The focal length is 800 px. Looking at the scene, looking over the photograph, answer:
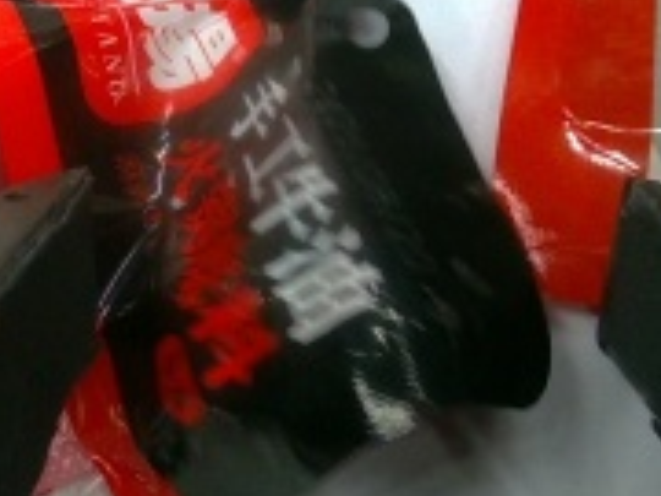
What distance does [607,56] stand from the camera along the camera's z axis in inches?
4.60

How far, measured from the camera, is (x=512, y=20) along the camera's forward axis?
13.3cm

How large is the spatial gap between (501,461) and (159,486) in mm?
42

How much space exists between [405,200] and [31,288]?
0.045m

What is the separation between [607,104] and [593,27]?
0.016 m

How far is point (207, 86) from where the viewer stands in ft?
0.356

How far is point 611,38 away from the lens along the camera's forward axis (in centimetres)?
11.9

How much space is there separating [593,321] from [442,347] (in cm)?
3.3

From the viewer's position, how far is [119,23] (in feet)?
0.371

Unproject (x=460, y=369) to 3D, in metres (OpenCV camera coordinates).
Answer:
(0.014, 0.013, 0.087)

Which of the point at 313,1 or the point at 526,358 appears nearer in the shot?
the point at 526,358

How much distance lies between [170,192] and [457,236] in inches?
1.42

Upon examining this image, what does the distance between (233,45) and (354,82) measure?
19 mm

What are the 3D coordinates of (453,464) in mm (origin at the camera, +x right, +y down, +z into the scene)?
(15, 27, 102)

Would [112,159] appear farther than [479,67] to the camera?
No

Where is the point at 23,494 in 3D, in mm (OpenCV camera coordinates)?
(-28, 22, 71)

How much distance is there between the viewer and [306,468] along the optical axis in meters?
0.086

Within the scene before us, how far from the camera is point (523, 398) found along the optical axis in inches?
3.62

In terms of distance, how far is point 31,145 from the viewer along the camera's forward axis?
0.104 metres

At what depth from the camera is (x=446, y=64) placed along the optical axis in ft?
0.423

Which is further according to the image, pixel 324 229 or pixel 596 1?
pixel 596 1
